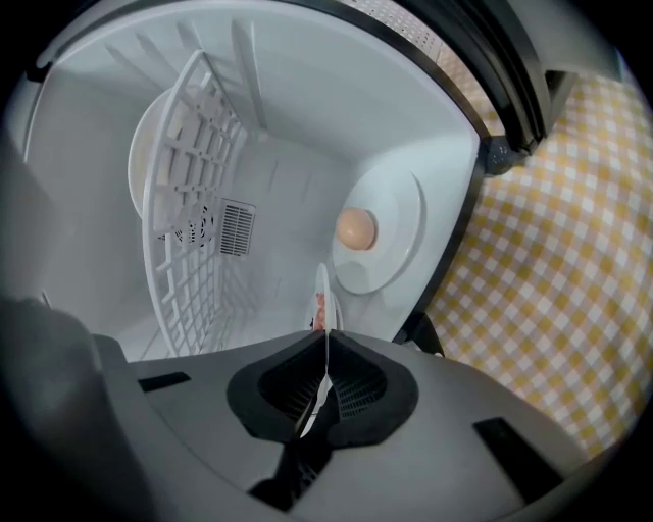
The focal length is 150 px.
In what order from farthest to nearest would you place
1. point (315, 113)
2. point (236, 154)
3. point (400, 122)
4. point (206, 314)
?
point (206, 314)
point (236, 154)
point (315, 113)
point (400, 122)

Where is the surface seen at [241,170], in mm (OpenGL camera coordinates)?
(-140, 140, -212)

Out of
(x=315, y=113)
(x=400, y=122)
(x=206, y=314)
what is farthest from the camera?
(x=206, y=314)

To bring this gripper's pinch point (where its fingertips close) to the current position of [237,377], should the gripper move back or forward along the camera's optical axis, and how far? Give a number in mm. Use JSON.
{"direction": "back", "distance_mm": 61}

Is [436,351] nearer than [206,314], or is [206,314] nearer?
[436,351]

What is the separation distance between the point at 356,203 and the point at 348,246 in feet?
0.235

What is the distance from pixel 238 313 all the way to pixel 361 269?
28.5 cm

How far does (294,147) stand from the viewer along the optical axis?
8.51 inches

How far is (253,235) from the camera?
0.258m

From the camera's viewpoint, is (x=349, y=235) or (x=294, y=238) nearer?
(x=349, y=235)

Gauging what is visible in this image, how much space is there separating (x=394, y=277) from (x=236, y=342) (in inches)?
11.02

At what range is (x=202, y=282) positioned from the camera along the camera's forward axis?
19.7 centimetres

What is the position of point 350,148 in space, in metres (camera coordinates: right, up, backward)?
(0.032, 0.151, -0.187)

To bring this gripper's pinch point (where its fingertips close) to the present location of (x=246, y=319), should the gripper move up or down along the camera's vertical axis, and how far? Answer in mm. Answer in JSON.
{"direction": "down", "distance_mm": 78}

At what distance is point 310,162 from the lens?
233mm

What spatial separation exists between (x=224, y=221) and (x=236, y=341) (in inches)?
8.40

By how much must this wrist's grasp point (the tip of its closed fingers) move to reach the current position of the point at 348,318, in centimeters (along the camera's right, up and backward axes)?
(3.2, -2.2, -7.4)

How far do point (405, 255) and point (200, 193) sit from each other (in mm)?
222

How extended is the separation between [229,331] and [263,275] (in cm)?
12.8

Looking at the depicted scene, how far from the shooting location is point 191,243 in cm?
14.6

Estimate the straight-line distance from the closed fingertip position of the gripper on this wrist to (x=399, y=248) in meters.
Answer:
0.096

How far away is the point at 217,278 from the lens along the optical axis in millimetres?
266

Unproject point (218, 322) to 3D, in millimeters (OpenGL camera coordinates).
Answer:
(-212, -128, -252)

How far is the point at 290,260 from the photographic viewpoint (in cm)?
29.3

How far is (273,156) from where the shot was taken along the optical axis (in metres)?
0.216

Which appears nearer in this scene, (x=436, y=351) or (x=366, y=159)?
(x=436, y=351)

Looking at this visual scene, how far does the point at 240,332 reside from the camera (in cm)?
25.5
